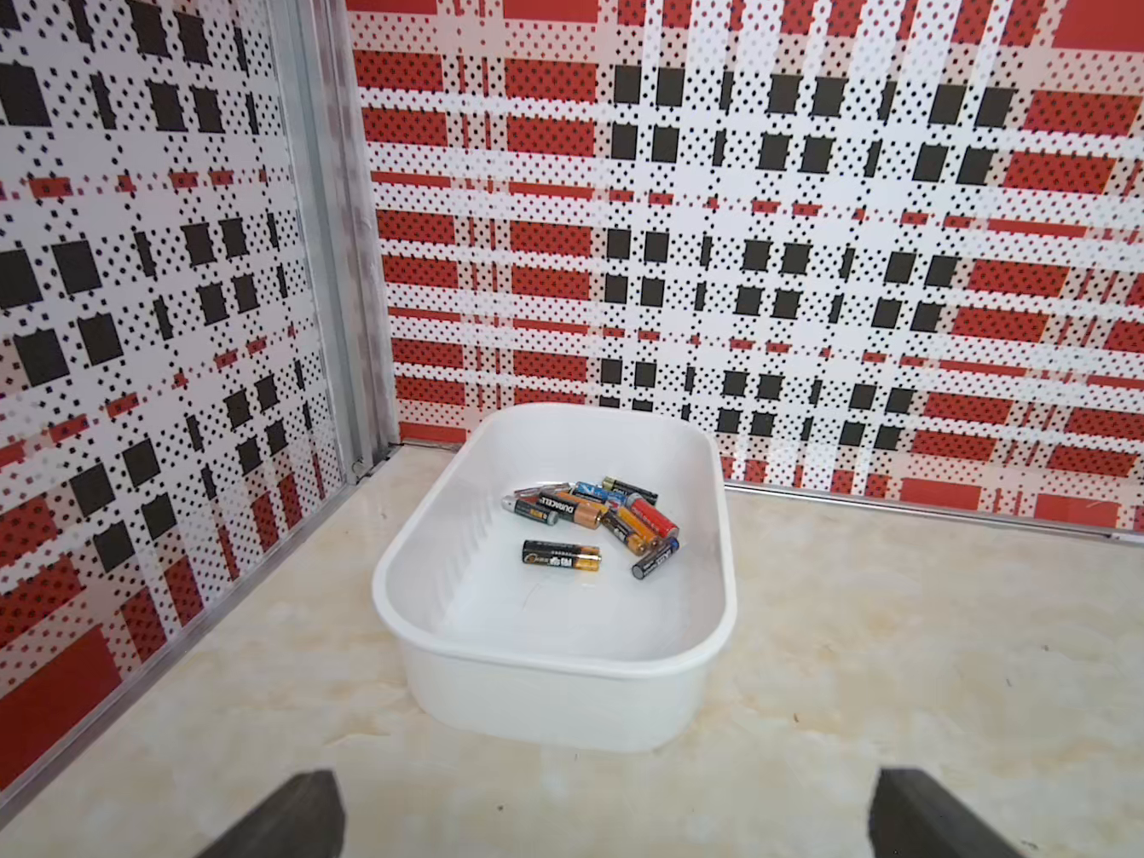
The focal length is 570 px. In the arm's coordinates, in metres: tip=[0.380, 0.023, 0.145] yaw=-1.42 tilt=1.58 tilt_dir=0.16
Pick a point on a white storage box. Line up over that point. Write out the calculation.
White storage box: at (563, 678)
Going straight down, the gripper lands: below the picture
Offset right in the picture ≈ -0.012 m
Offset up in the picture ≈ 0.116 m
Picture right, in the arm's axes = (cos(yaw), sin(yaw)) = (cos(-1.42), sin(-1.42)) = (0.150, -0.989)
Picture up, in the arm's axes = (-sin(yaw), cos(yaw)) = (0.989, 0.150)
Move = offset right × picture right + offset up × picture up = -0.012 × (0.150, -0.989) + 0.116 × (0.989, 0.150) = (0.113, 0.029) m
Goal = tip + move = (0.380, 0.023) + (0.113, 0.029) = (0.493, 0.052) m
Length of the move = √(0.113² + 0.029²) = 0.117 m
Lined up to begin with (within 0.02 m)? 0.117 ≥ 0.02, so no
